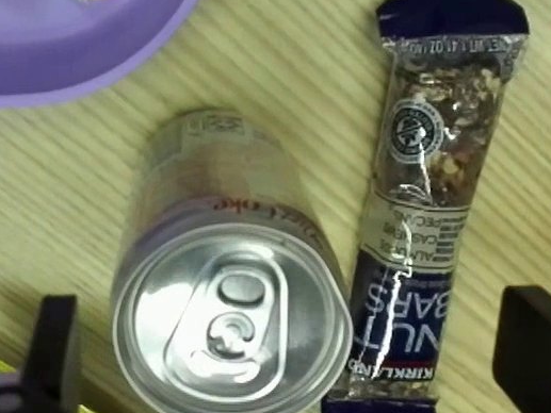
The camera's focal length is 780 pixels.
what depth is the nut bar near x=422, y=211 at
262mm
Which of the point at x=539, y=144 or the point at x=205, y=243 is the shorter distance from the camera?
the point at x=205, y=243
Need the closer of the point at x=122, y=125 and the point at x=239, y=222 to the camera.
the point at x=239, y=222
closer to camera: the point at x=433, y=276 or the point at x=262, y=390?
the point at x=262, y=390
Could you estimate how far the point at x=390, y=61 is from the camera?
266mm
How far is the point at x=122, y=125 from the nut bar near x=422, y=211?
103mm
